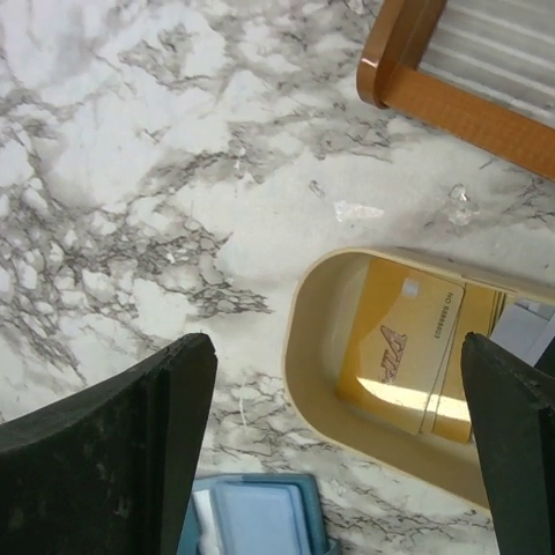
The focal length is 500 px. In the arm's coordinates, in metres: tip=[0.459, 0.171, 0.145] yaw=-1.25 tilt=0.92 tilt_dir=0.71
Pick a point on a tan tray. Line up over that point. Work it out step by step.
Tan tray: at (441, 461)
Going straight down, the gripper lands at: (451, 307)
Gap right in the picture ≈ -0.004 m
Gap up in the picture ≈ -0.079 m
Picture right, in the arm's axes = (cos(yaw), sin(yaw)) = (cos(-1.25), sin(-1.25)) = (0.315, -0.949)
Picture up, in the arm's axes = (-sin(yaw), cos(yaw)) = (0.949, 0.315)
Move = gap right × picture right + gap up × picture up = -0.004 × (0.315, -0.949) + (-0.079) × (0.949, 0.315) = (-0.076, -0.021) m
Target = tip + move = (0.459, 0.171) + (-0.076, -0.021) = (0.383, 0.150) m
Distance to move = √((-0.076)² + (-0.021)²) = 0.079 m
Already lined up (within 0.02 m)? 0.079 ≥ 0.02, so no
